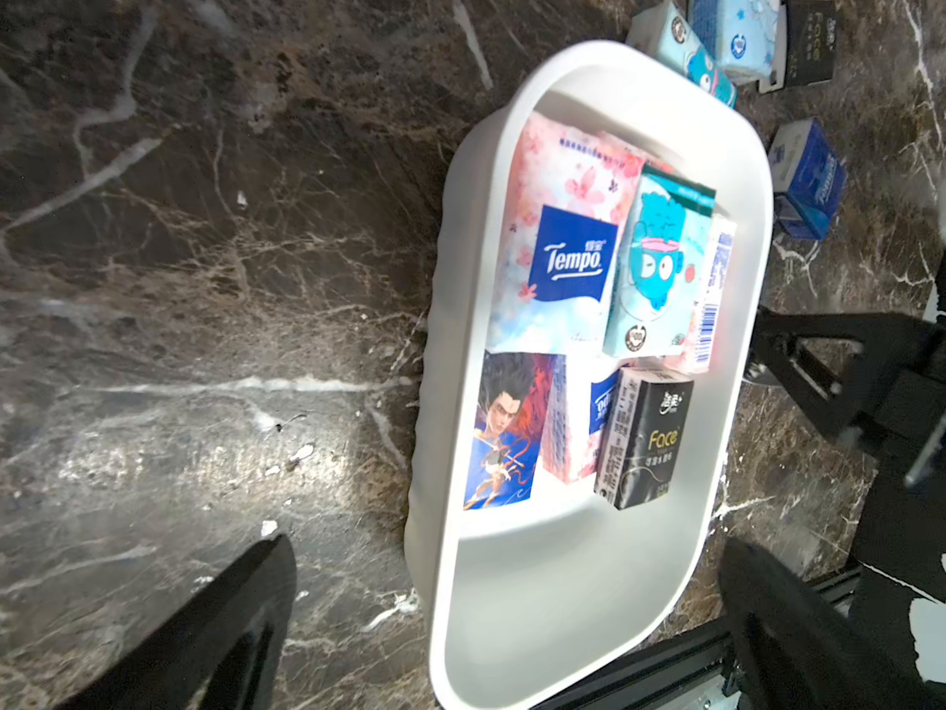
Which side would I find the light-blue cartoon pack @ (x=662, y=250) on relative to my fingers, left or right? right
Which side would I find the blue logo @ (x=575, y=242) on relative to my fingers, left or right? right
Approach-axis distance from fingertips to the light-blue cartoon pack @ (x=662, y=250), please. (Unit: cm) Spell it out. ten centimetres
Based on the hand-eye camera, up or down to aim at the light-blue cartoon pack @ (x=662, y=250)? up
